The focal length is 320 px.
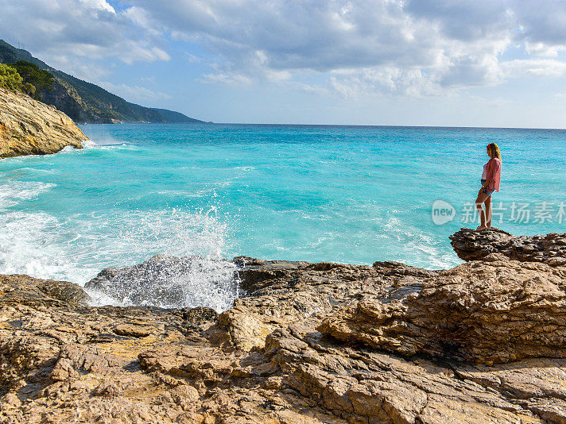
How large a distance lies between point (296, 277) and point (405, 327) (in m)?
2.99

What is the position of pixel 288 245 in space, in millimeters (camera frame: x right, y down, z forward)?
(167, 1050, 9991)

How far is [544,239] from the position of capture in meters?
5.11

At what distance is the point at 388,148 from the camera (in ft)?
153

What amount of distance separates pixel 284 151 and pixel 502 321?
129ft

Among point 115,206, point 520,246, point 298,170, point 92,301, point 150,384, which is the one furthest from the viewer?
point 298,170

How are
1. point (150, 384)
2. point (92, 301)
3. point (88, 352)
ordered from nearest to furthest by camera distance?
point (150, 384) < point (88, 352) < point (92, 301)

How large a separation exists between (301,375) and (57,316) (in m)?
3.85

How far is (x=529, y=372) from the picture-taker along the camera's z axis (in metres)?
2.65

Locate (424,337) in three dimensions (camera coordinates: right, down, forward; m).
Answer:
(1.39, 1.24, 3.14)

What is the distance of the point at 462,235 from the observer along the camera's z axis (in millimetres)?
6002

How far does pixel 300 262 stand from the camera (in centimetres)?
699

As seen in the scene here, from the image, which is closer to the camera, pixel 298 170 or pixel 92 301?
pixel 92 301

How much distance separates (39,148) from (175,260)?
28.4 m

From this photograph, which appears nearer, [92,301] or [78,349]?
[78,349]

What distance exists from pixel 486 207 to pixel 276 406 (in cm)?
697

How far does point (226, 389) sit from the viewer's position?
9.13 ft

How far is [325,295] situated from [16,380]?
373 cm

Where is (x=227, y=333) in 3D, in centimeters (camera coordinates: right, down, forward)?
(-67, 149, 393)

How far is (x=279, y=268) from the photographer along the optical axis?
6.65 m

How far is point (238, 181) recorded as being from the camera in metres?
20.3

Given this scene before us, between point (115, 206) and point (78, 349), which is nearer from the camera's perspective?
point (78, 349)

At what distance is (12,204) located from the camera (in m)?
13.0
